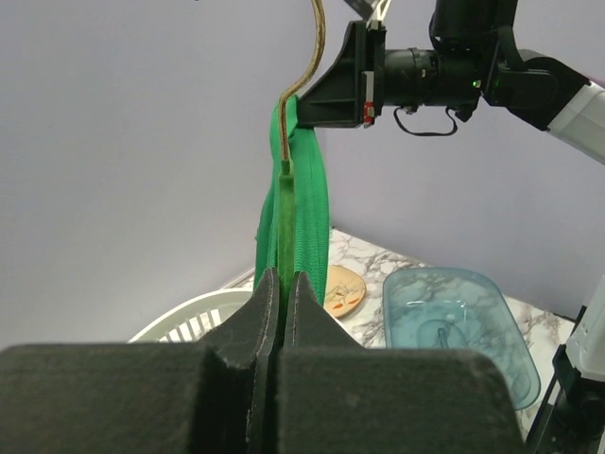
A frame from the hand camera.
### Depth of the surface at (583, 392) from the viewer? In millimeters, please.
Approximately 534 mm

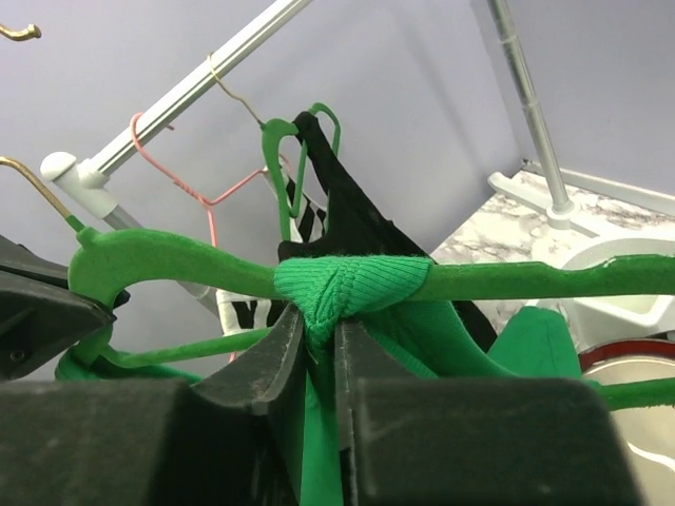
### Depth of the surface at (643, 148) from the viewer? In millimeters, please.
Approximately 648 mm

